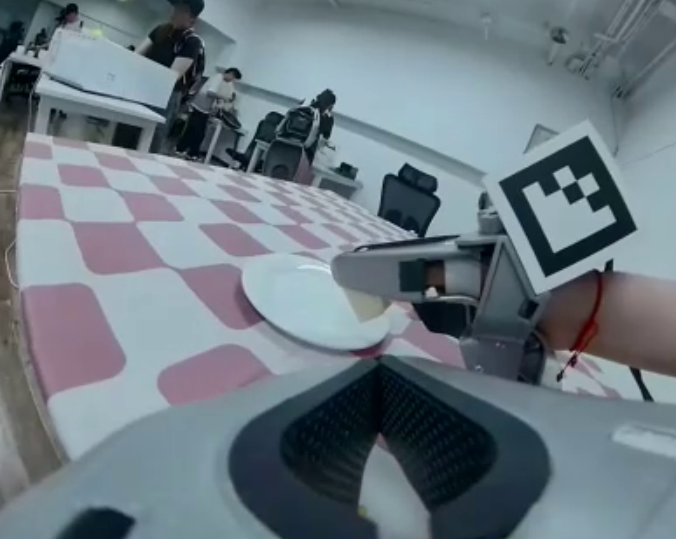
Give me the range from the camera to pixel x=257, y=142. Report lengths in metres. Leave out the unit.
2.722
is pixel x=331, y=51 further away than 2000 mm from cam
yes
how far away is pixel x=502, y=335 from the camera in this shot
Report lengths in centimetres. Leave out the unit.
12.1
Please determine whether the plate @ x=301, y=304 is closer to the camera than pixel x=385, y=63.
yes
